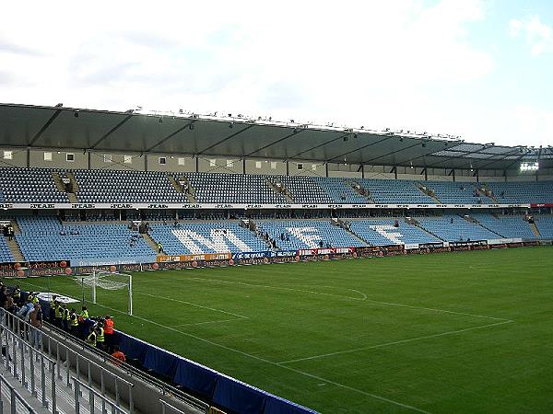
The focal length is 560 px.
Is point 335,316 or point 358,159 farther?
point 358,159

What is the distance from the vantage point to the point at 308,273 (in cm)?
4275

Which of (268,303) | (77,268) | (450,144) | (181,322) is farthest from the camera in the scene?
(450,144)

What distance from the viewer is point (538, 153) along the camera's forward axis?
75.1 m

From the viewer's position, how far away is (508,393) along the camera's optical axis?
1314 centimetres

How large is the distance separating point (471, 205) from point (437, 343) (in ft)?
215

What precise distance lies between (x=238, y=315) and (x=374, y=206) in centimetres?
4772

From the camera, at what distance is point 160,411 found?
10.9 meters

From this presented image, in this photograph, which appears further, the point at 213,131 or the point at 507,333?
the point at 213,131

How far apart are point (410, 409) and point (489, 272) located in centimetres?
3032

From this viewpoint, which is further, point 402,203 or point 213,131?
point 402,203

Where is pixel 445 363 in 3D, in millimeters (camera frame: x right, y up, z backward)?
(4788, -4448, -15820)

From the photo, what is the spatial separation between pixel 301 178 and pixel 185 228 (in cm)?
1858

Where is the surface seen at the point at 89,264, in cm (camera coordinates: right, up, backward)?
(-1563, -483, -4681)

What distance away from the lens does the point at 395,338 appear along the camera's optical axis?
63.2ft

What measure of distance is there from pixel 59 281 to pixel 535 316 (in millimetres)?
31080

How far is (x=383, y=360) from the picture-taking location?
1645cm

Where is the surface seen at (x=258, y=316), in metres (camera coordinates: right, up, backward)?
(-0.78, -4.78, -24.25)

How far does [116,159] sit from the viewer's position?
59.2 meters

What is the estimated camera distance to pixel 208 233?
5766cm

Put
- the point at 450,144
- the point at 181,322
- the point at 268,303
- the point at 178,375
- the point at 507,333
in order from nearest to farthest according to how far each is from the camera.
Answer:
the point at 178,375, the point at 507,333, the point at 181,322, the point at 268,303, the point at 450,144

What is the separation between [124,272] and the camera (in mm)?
47062

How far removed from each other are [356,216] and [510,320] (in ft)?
166
